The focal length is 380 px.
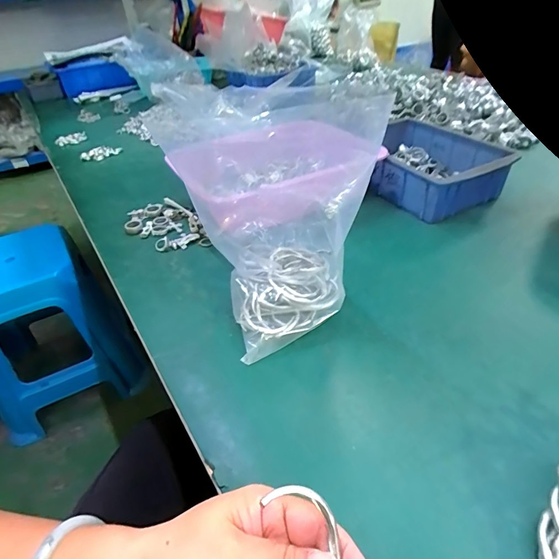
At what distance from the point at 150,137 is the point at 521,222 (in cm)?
77.7

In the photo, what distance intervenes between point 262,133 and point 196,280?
0.380 m

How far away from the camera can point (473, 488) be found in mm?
278

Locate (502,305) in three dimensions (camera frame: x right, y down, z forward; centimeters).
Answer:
(24.6, 2.9, 41.9)

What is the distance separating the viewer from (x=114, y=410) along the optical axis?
3.865 feet

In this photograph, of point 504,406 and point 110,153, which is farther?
point 110,153

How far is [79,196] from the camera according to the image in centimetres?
67.8

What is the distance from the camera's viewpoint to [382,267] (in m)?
0.484

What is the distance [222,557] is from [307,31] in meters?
1.741

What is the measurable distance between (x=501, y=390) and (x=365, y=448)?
5.34 inches

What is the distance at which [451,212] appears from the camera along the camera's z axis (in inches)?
22.07

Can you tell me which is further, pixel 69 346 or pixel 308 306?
pixel 69 346

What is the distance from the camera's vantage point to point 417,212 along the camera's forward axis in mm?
572

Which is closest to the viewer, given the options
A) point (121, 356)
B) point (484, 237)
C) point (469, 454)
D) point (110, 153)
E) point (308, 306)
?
point (469, 454)

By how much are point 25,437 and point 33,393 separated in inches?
6.68

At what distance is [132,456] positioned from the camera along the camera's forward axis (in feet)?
1.556

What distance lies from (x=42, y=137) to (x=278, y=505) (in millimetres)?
1073

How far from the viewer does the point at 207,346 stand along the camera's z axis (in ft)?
1.320

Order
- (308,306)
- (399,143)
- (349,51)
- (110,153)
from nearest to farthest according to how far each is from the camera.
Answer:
(308,306) < (399,143) < (110,153) < (349,51)

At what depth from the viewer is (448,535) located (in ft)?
0.845

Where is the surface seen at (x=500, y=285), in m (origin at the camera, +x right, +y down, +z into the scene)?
(0.258, 0.007, 0.446)

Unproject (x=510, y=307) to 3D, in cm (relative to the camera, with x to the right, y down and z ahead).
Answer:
(25.3, 3.1, 41.6)

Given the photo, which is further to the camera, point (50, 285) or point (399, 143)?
point (50, 285)
